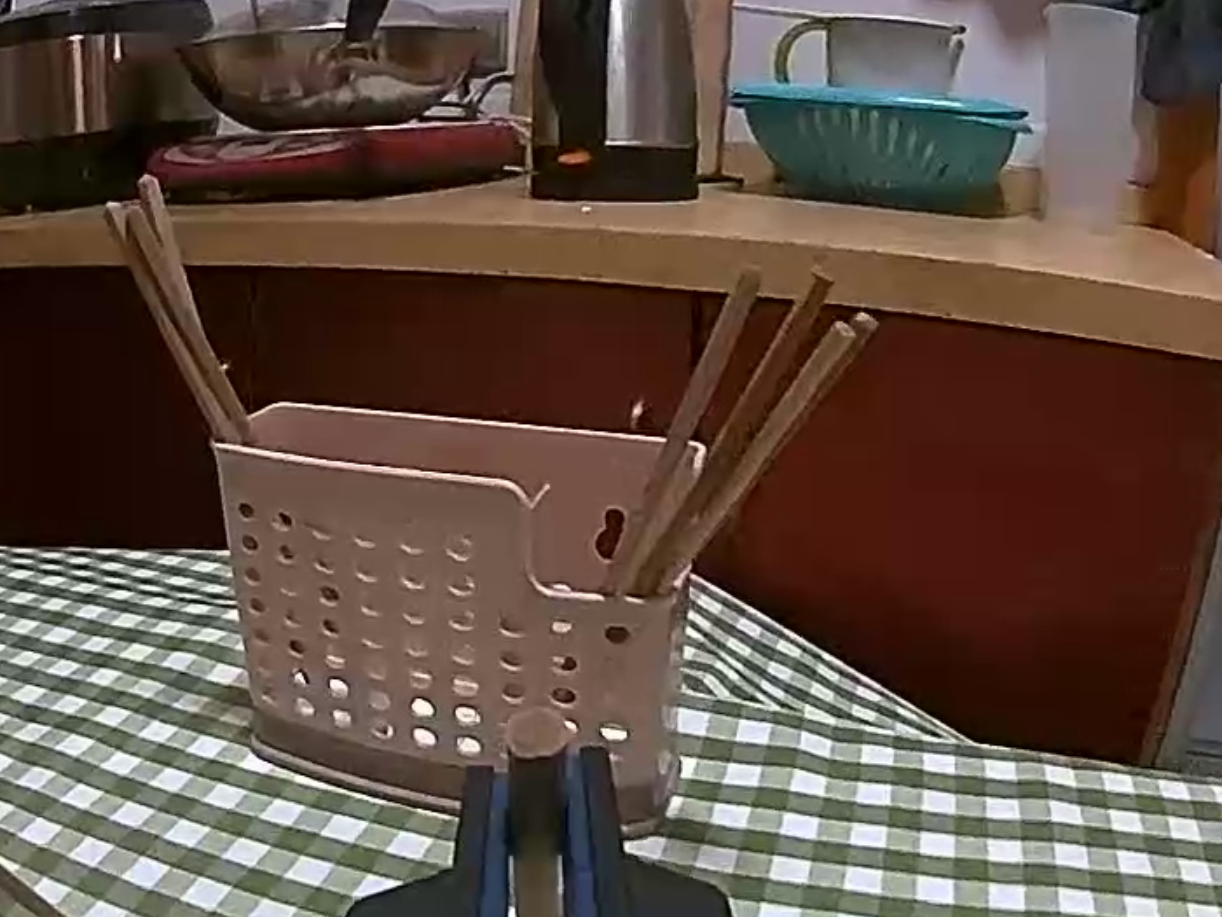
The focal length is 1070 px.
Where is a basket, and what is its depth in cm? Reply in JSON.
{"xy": [419, 572], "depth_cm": 39.2}
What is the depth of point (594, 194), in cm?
86.4
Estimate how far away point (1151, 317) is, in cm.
57.1
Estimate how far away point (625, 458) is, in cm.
41.2
